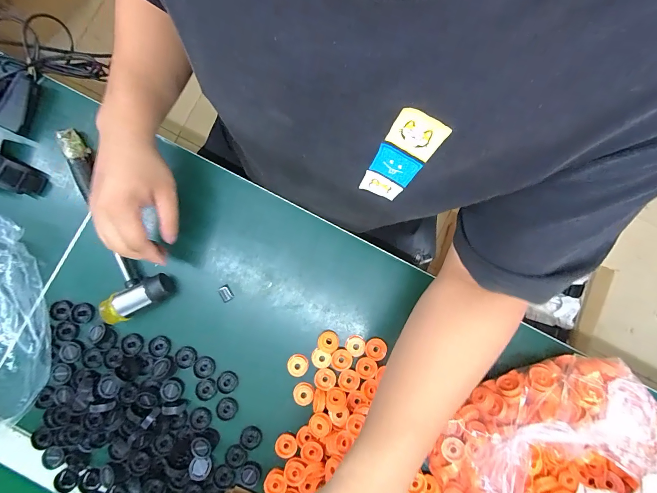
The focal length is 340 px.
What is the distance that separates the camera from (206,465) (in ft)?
1.311

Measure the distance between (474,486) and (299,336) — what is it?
0.827ft

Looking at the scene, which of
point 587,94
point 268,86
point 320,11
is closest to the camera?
point 587,94

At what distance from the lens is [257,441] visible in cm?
41.3

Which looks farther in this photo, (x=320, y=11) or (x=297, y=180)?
(x=297, y=180)

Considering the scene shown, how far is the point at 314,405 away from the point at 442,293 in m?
0.208

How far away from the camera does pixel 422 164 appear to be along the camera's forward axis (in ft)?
0.830

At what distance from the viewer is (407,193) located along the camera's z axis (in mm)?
294

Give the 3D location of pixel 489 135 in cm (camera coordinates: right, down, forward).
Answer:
(10.0, -6.9, 20.5)

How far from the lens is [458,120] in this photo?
0.687 ft

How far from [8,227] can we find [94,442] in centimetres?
27.0

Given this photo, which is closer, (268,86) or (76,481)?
(268,86)

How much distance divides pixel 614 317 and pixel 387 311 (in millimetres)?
1277

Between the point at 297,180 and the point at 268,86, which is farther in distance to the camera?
the point at 297,180

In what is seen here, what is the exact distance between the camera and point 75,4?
42.23 inches

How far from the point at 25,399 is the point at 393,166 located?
506mm

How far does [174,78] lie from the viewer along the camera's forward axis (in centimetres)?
38.1

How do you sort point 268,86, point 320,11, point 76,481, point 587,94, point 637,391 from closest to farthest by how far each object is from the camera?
point 587,94 → point 320,11 → point 268,86 → point 637,391 → point 76,481

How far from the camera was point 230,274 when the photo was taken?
42.8 centimetres

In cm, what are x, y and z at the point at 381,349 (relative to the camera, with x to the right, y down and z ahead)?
(6.6, 12.5, 41.6)

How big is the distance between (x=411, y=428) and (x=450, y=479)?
0.570 ft

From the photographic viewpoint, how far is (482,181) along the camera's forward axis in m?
0.235

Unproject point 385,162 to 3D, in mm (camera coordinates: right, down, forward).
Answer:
(46, -69, 271)
